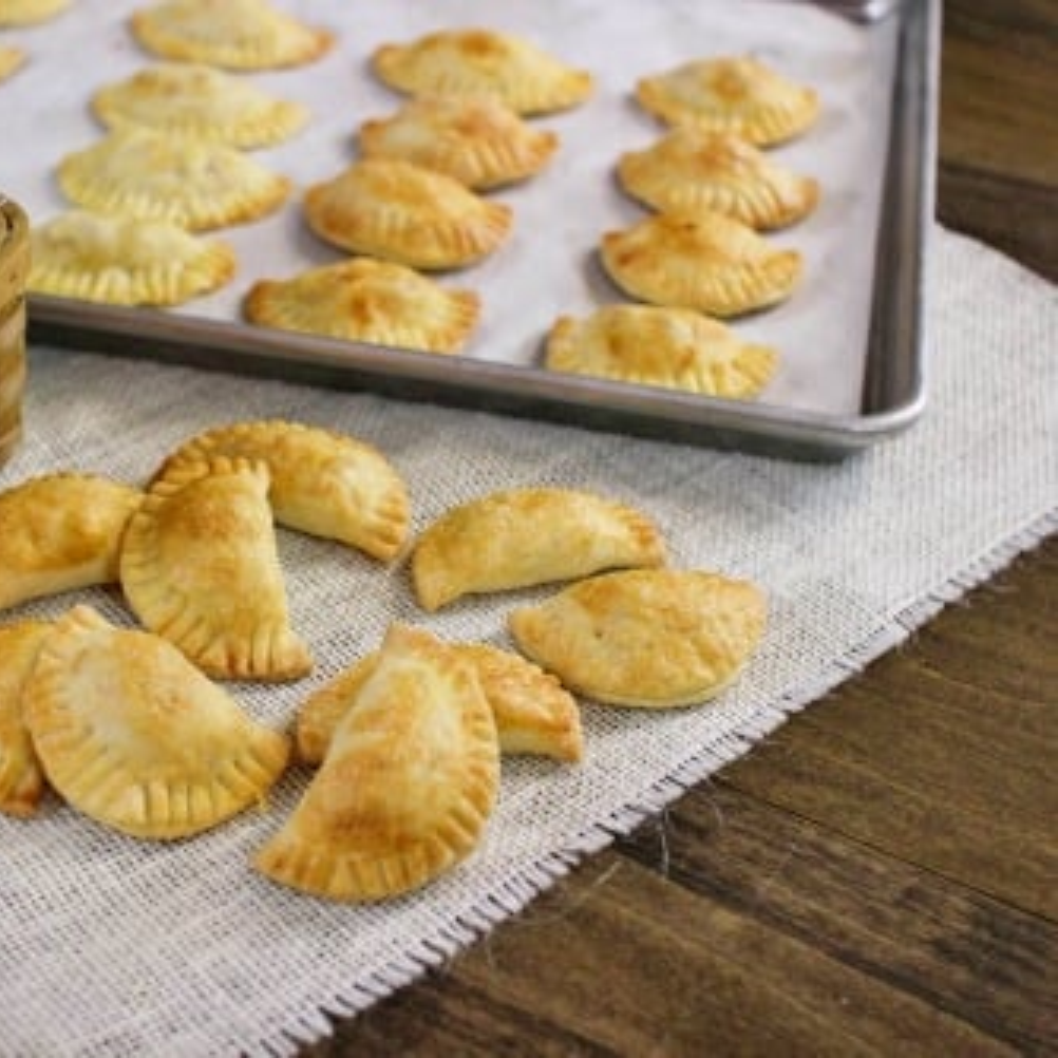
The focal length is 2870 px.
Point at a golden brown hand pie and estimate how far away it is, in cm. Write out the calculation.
Location: (502, 688)
Edges: (299, 707), (578, 704)
Span in the image = sqrt((578 - 299)^2 + (707 - 704)^2) = 279 px
Physical span: about 7.5 cm
Depth = focal length * physical span / span in the image = 2870 * 7.5 / 279 = 77.2 cm
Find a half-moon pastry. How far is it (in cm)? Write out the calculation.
Location: (394, 780)
Edges: (327, 898), (464, 660)
Span in the image = sqrt((464 - 327)^2 + (898 - 660)^2) = 275 px
Physical span: about 7.1 cm
Depth = focal length * physical span / span in the image = 2870 * 7.1 / 275 = 74.1 cm
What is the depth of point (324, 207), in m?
1.007
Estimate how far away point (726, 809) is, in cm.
77.1
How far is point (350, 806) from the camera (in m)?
0.737
